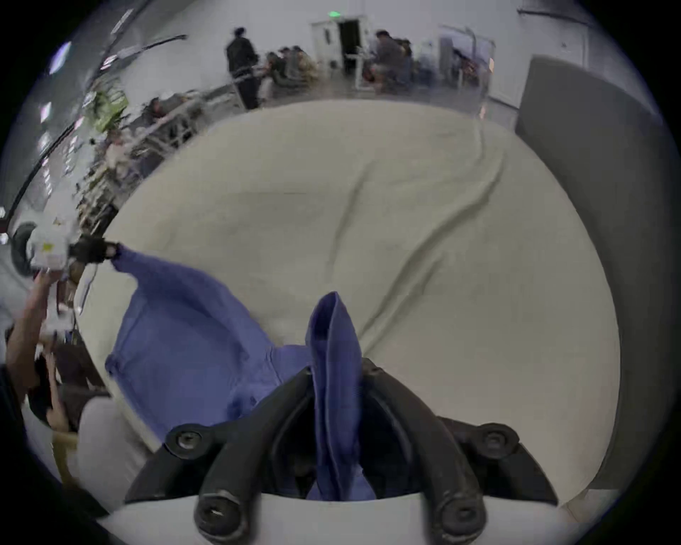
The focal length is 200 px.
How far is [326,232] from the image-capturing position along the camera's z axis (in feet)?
1.083

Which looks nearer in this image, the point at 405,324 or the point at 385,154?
the point at 405,324

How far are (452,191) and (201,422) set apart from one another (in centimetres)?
60.1

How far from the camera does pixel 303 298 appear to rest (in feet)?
0.901

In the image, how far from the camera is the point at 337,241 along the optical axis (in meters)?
0.318

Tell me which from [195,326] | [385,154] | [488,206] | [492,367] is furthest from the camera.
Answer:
[385,154]

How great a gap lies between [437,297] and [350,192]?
257 mm

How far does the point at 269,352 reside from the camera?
22.5 cm

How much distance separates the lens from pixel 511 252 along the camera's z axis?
27.9cm

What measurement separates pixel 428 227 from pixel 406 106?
86.4 centimetres

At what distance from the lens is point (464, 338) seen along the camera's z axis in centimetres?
22.4

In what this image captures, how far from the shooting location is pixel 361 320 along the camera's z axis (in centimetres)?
25.1

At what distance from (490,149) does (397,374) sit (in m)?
0.761

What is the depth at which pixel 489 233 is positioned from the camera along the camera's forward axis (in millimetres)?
303

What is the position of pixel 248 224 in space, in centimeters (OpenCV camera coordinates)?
(-17.9, -9.4, 36.1)

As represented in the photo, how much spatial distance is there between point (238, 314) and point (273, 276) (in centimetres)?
7.8

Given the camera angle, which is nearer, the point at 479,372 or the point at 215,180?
the point at 479,372

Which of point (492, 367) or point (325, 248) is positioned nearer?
point (492, 367)

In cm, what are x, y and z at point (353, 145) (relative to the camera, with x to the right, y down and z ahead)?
(3.7, -35.6, 49.2)

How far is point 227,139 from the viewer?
2.241 ft

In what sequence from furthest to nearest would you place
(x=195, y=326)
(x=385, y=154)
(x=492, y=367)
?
(x=385, y=154), (x=195, y=326), (x=492, y=367)

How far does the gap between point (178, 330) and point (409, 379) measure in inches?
13.69

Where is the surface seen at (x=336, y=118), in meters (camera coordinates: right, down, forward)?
(-0.017, -0.605, 0.641)
